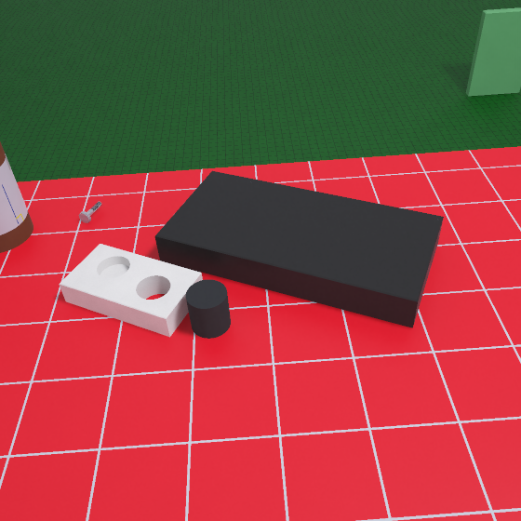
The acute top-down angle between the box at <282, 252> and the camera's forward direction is 64 degrees.
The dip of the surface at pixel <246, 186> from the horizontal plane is 0 degrees.
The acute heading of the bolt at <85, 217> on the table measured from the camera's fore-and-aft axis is 26 degrees.
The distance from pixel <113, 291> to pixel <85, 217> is 10.3 cm.
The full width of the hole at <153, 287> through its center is 2.2 cm.
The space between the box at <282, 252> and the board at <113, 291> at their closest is 1.4 cm.
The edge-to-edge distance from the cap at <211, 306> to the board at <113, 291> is 0.6 cm.
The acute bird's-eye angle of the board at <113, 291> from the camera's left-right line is 25 degrees.
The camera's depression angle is 41 degrees.
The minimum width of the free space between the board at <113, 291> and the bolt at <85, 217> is 4.8 cm.
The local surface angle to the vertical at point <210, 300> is 90 degrees.
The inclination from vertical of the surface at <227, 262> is 0 degrees.
